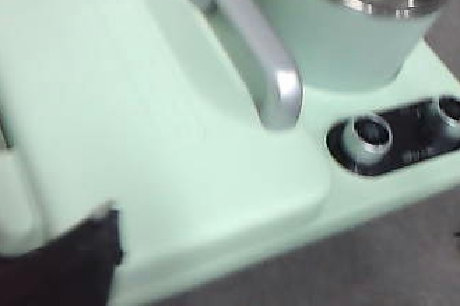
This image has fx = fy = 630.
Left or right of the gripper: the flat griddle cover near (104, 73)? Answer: Left.
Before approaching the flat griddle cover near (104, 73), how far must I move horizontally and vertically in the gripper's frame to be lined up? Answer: Left: 113mm, down: 61mm.
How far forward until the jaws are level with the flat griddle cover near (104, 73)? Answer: 245mm.
